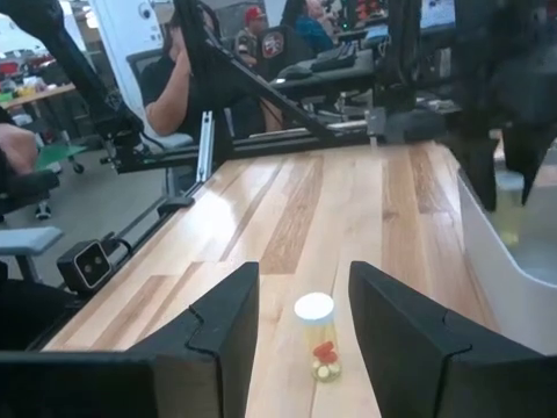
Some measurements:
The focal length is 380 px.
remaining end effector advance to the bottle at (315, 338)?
115 mm
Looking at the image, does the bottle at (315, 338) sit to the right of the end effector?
yep
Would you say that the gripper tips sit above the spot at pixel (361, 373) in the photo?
yep
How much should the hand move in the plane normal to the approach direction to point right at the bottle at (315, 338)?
right 21 mm, down 117 mm
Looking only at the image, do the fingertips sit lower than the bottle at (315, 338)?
nope
